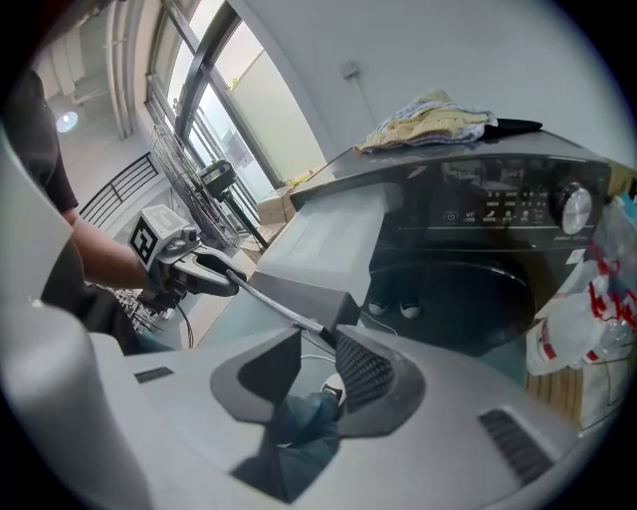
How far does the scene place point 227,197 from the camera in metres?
0.74

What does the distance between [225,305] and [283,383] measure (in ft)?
7.12

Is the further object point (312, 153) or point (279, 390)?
point (312, 153)

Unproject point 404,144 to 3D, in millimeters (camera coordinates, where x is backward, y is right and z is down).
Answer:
(-213, 156, -194)

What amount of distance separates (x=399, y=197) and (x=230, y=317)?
2004 millimetres

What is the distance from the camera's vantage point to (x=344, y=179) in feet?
0.73

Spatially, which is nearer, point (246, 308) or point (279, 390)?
point (279, 390)

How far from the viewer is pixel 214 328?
1.56 metres

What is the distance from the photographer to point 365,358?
7.6 centimetres

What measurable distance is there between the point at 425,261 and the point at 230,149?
2489 millimetres

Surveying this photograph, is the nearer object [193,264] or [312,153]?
[193,264]

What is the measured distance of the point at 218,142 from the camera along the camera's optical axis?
5.496ft

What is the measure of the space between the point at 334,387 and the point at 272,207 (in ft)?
4.83

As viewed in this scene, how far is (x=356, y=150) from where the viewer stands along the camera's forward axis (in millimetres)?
337

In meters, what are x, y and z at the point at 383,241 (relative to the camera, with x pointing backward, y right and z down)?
(-0.257, 0.118, -0.021)

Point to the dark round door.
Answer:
[448,299]

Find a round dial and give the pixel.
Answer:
(568, 206)

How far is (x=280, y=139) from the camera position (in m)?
1.30

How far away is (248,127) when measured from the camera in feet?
4.34
